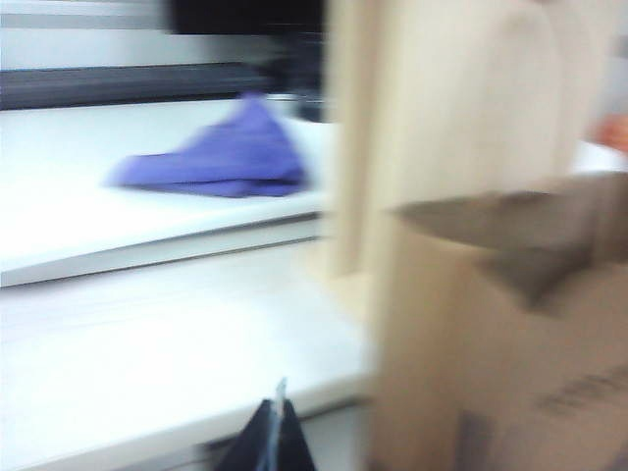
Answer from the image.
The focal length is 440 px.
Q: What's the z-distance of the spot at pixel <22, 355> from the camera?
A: Looks like 11 in.
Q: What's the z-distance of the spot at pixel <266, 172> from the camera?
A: Looks like 15 in.
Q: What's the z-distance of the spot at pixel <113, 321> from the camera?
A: Looks like 13 in.
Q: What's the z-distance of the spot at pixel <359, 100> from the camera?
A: Looks like 12 in.
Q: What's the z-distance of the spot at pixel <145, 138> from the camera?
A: Looks like 19 in.
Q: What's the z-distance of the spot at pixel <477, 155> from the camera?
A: Looks like 11 in.
